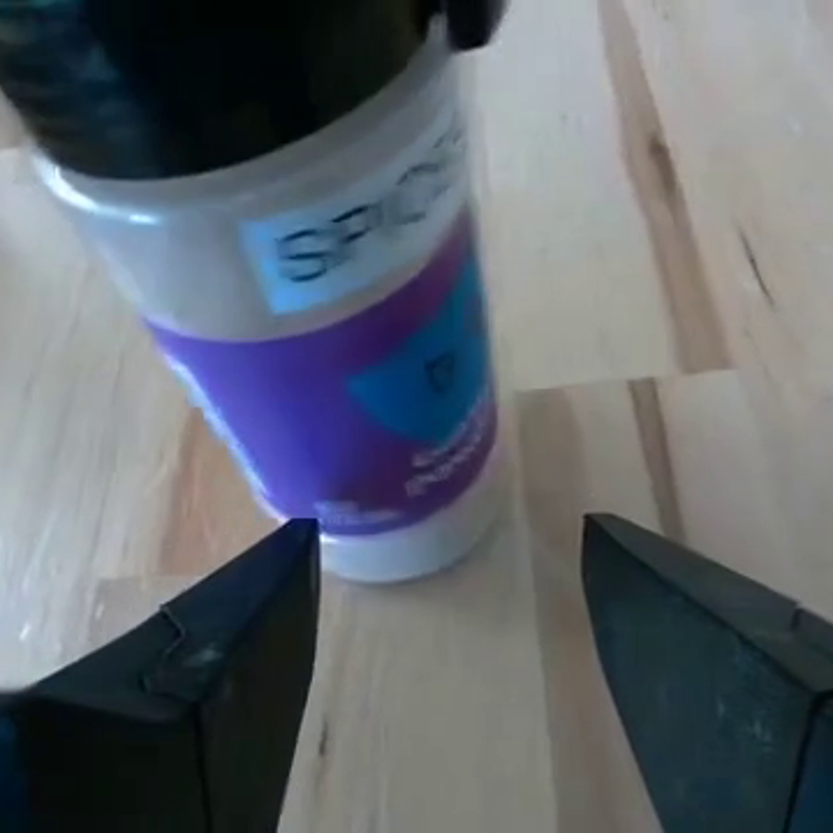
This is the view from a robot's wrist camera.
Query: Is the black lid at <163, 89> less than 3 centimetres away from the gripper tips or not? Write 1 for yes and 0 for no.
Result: 0
